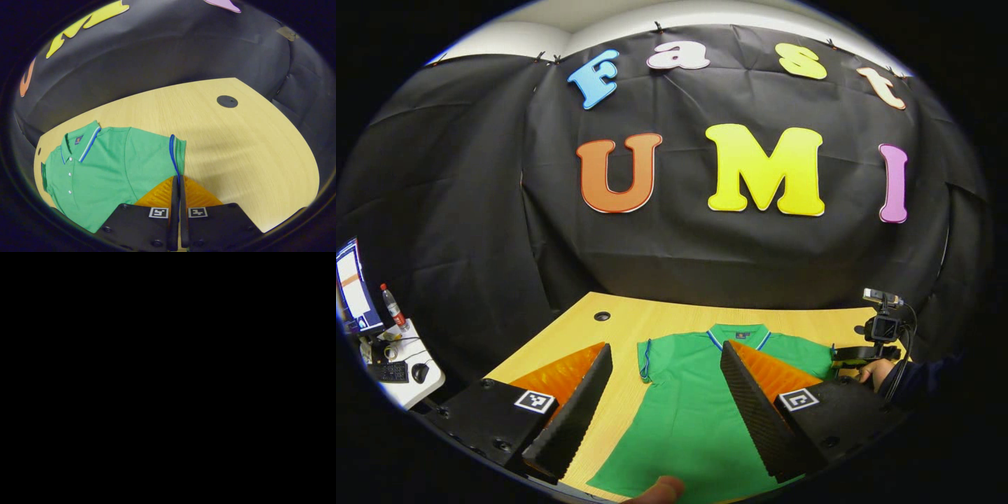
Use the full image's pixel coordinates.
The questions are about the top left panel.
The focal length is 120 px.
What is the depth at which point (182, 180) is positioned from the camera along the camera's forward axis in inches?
4.72

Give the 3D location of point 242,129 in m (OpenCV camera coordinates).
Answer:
(0.141, 0.006, 0.180)

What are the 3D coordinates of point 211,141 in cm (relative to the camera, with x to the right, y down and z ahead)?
(7.3, 3.0, 17.7)

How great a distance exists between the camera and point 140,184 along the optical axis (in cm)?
14.3

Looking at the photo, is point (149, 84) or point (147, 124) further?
point (149, 84)

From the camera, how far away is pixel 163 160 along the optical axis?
0.550ft

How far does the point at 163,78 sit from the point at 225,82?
0.213 metres

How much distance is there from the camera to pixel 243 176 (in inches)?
4.68

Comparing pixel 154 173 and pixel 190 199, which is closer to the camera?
pixel 190 199

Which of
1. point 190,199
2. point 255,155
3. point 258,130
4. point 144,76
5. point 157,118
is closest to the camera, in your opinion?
point 190,199

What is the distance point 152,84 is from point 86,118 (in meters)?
0.263

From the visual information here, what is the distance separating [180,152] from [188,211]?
11.7 centimetres

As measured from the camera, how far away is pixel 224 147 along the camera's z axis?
0.163 meters

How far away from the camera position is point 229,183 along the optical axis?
11.8cm

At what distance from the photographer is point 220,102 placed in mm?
250

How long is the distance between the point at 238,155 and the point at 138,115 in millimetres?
229

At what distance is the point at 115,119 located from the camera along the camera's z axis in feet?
0.887

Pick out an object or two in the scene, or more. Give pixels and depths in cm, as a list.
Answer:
- shirt (99,167): 16.6 cm
